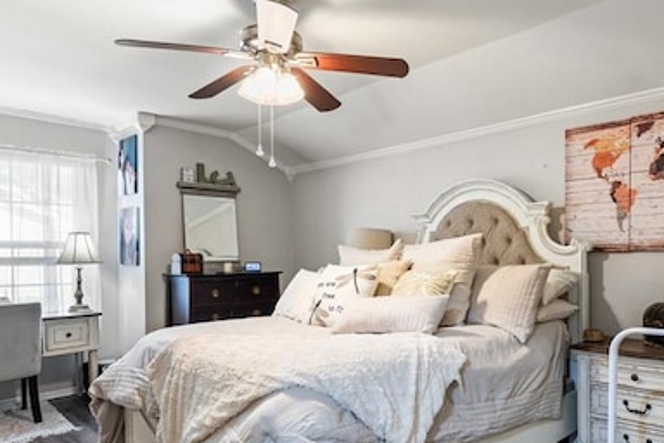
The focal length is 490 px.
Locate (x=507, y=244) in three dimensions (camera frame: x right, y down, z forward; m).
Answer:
(1.22, 0.17, 3.31)

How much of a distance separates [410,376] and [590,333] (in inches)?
61.7

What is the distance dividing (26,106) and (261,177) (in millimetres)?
2006

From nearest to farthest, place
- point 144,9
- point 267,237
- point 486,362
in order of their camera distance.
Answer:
point 486,362 < point 144,9 < point 267,237

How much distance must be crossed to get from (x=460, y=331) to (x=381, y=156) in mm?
2353

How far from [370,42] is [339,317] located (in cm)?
159

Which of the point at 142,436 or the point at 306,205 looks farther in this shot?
the point at 306,205

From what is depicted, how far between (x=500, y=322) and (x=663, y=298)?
108 cm

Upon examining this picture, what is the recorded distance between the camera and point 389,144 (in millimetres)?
4367

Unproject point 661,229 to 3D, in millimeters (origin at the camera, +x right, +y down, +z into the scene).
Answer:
(1949, 45, 2734)

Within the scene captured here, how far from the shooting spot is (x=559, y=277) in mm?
2862

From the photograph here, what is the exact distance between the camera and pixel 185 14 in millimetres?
2665

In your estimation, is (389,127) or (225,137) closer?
(389,127)

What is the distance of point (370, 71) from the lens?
233cm

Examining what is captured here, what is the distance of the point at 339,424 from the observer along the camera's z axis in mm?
1616

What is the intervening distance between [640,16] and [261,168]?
364 cm

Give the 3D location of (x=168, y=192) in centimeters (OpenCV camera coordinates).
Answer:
(-141, -23, 453)

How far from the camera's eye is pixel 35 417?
3.70 meters

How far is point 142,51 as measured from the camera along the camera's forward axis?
3.17m

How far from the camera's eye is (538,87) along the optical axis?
123 inches

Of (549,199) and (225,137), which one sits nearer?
(549,199)

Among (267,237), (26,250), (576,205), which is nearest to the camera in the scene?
(576,205)

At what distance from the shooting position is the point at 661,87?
2.78m
